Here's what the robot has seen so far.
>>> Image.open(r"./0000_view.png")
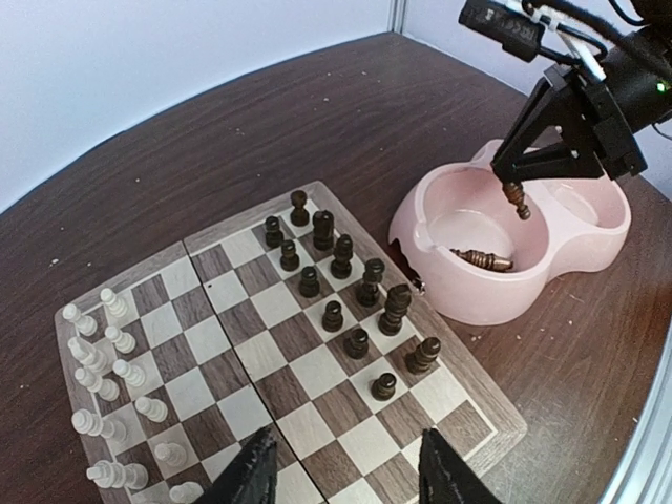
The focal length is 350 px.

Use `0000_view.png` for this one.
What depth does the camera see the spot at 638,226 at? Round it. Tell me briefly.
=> That's 37 cm.
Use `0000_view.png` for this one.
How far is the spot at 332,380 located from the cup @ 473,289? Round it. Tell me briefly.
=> Around 13 cm.
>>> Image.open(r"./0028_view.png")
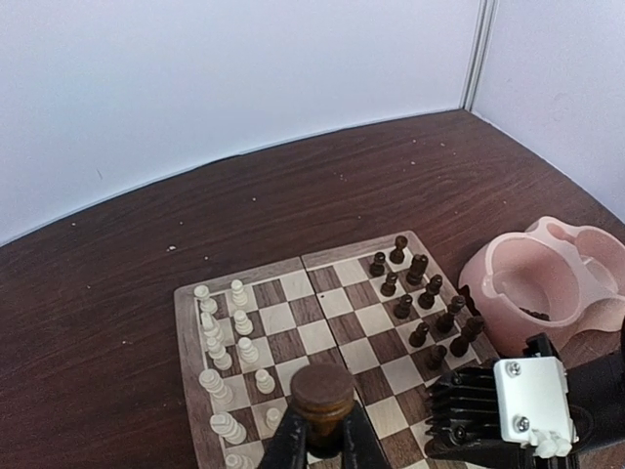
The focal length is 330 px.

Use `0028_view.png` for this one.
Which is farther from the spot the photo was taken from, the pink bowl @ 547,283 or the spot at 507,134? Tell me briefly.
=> The spot at 507,134 lies farther out.
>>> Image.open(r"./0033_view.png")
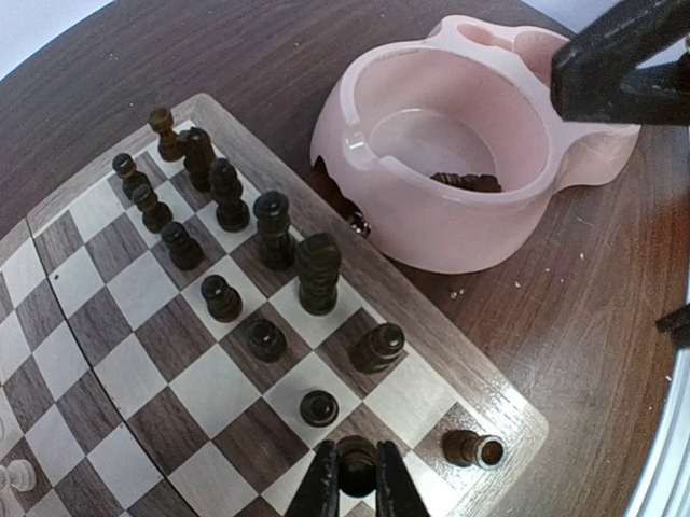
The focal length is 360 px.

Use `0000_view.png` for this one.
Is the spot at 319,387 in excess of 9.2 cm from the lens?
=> yes
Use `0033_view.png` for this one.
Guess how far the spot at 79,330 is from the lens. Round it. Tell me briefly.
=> The camera is 14 cm from the spot at 79,330.
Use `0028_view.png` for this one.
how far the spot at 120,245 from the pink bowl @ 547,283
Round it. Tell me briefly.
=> That's roughly 57 cm.
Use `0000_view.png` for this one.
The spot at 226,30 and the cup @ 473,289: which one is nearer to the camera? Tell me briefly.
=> Looks like the cup @ 473,289.
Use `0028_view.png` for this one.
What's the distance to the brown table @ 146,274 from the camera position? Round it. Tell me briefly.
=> Around 37 cm.
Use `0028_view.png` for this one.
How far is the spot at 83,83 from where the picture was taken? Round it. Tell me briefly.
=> Estimated at 37 cm.
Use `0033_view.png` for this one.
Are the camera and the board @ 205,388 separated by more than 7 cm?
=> yes
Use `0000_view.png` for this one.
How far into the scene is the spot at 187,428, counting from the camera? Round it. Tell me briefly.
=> 20 cm.
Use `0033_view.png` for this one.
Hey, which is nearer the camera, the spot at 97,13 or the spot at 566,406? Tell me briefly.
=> Going with the spot at 566,406.
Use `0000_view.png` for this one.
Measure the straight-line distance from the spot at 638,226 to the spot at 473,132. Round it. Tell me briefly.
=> Around 27 cm, point to point.
